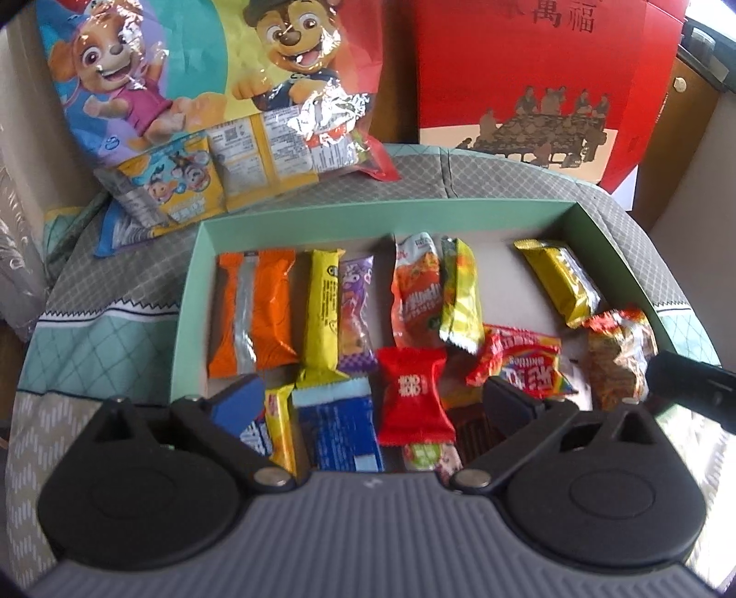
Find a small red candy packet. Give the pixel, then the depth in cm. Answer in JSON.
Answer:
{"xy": [412, 396], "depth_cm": 21.4}

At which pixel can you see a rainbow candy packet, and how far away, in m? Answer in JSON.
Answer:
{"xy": [525, 366], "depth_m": 0.226}

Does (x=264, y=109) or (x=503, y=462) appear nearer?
(x=503, y=462)

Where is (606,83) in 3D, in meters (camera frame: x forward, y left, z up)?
(0.341, -0.348, 0.311)

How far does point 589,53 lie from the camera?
0.995 ft

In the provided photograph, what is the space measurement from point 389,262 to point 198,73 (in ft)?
0.867

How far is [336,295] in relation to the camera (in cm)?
26.5

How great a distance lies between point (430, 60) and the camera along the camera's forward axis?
32.3 centimetres

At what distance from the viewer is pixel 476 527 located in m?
0.046

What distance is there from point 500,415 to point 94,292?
380 mm

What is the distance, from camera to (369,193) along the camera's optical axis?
0.381 m

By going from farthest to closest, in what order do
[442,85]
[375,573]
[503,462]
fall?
[442,85]
[503,462]
[375,573]

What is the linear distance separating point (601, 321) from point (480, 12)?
34.8 cm

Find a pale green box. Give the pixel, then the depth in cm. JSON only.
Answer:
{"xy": [368, 213], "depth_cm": 28.9}

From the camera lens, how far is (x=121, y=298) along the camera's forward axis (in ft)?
0.838

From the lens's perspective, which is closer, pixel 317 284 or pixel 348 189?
pixel 317 284

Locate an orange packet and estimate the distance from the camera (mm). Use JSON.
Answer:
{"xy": [258, 313], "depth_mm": 245}

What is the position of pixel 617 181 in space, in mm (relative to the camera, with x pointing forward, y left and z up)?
(538, -503, 232)

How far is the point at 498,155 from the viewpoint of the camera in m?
0.447

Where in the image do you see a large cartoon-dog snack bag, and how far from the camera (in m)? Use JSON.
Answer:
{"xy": [221, 106], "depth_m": 0.270}

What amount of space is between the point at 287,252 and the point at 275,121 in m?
0.138

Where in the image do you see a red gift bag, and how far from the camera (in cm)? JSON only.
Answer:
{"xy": [529, 78], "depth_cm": 34.6}

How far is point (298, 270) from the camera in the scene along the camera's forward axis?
0.951ft
